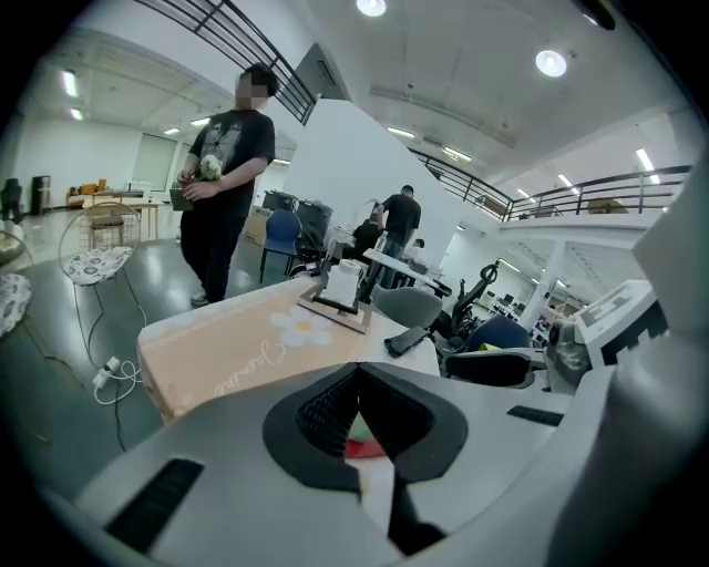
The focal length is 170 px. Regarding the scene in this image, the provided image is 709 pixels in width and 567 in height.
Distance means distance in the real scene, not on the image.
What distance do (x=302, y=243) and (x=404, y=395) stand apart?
2727mm

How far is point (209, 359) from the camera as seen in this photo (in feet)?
0.75

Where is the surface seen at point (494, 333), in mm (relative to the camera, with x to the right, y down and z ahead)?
(893, 331, 867)

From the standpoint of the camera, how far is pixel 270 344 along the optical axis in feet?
1.07

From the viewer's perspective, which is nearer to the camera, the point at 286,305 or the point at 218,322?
the point at 218,322

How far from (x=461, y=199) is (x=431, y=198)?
1.86 meters

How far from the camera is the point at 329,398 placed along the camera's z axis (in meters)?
0.07

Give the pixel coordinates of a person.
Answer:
(227, 189)

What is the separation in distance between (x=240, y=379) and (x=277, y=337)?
0.440ft

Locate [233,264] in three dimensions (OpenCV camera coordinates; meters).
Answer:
(-1.593, -0.240, 1.883)

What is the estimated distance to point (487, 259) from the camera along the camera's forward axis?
4.25 metres

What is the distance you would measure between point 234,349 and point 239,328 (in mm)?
65

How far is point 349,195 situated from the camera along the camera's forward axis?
3099 millimetres

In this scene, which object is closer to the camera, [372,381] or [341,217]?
[372,381]

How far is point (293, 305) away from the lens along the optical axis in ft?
1.62

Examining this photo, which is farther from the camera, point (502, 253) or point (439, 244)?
point (502, 253)

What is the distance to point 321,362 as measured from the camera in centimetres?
33.8

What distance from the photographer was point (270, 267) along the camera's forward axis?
214.8 cm
